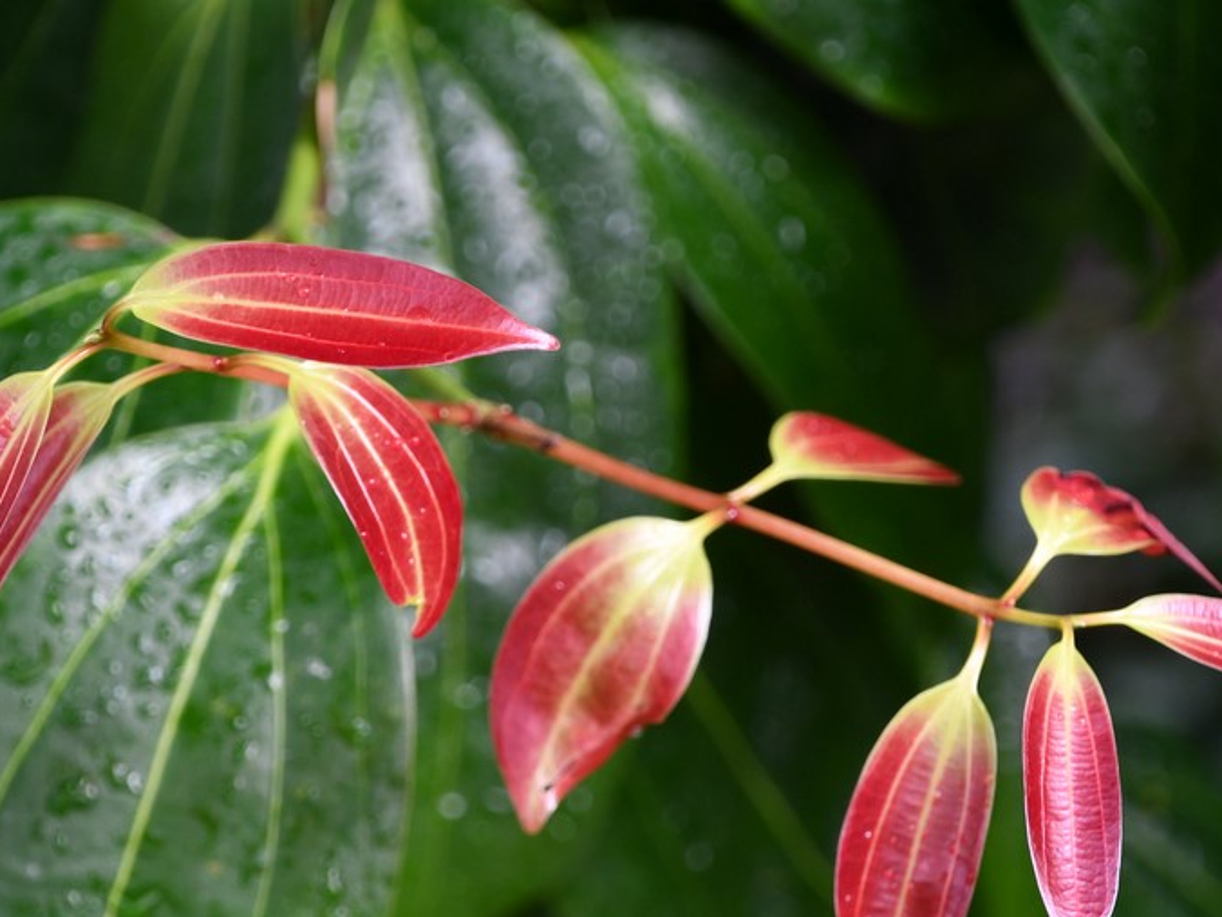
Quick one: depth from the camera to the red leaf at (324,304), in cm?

28

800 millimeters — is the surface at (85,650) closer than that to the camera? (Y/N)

Y.

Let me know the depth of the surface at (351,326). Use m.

0.28

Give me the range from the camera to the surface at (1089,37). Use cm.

38

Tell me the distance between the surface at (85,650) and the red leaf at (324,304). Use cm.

8

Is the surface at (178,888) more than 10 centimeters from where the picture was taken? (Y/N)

Y.

